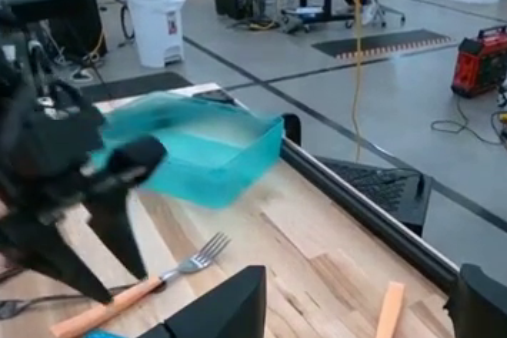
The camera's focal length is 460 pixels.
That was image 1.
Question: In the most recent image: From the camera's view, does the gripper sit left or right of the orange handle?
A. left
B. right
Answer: A. left

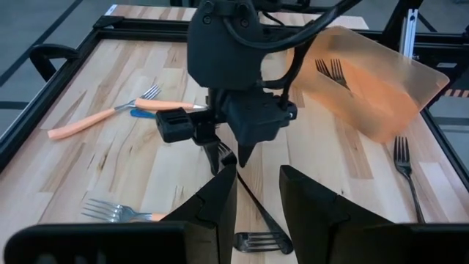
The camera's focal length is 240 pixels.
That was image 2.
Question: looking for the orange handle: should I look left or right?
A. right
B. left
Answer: B. left

